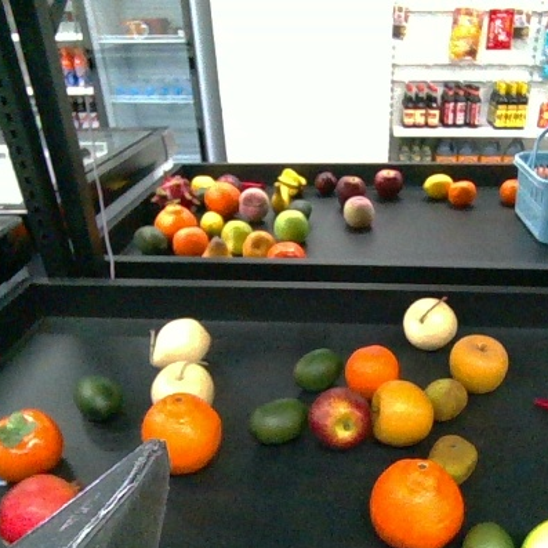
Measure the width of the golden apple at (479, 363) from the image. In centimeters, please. Maybe 8.4 cm.
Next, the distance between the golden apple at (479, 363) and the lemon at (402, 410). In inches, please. Looks like 6.5 in.
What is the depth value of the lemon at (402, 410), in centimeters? The depth is 68.7 cm.
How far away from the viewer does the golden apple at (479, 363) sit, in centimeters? Looks like 78.5 cm.
